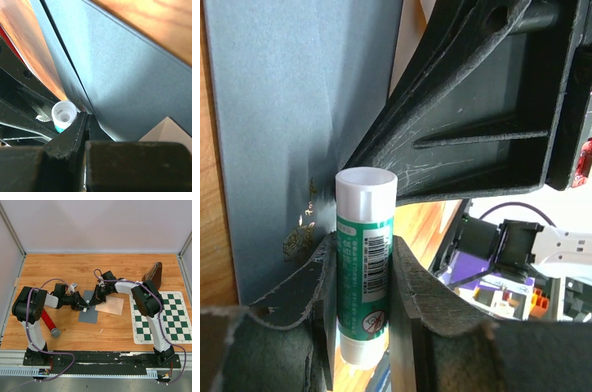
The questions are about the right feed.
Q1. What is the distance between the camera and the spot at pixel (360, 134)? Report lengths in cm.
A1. 14.6 cm

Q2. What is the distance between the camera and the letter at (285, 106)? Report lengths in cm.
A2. 9.5 cm

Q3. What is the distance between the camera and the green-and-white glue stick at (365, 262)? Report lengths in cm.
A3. 11.4 cm

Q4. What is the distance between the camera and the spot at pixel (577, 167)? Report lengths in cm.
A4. 13.8 cm

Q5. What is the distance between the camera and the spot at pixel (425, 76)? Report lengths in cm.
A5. 12.3 cm

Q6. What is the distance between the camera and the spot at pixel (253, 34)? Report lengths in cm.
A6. 7.7 cm

